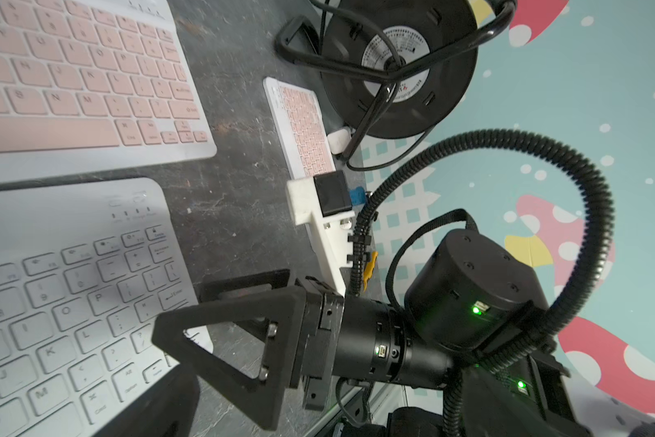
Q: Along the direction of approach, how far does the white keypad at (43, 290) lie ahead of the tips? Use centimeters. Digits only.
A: 6.4
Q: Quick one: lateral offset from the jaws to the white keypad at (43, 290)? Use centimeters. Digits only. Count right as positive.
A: -16.5
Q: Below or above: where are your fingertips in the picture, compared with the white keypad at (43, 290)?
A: below
